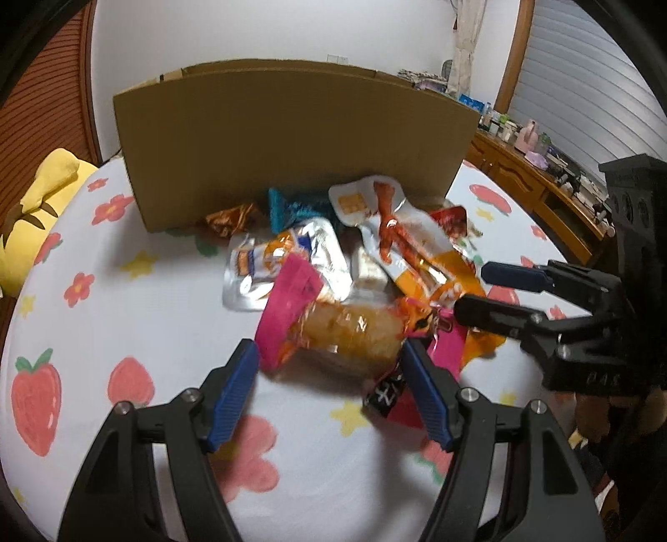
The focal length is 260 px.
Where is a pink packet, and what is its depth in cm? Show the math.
Location: (297, 287)
Endpoints: (260, 353), (309, 263)
Apparent size = sqrt((309 - 260)^2 + (353 - 263)^2) = 102 px
Physical size ≈ 5.4 cm
Depth = focal length * physical size / apparent size = 260 * 5.4 / 102 = 13.8 cm
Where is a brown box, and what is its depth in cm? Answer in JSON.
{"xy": [211, 134], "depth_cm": 13.8}
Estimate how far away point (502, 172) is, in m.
1.11
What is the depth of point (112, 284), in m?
0.14
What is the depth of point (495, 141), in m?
1.15
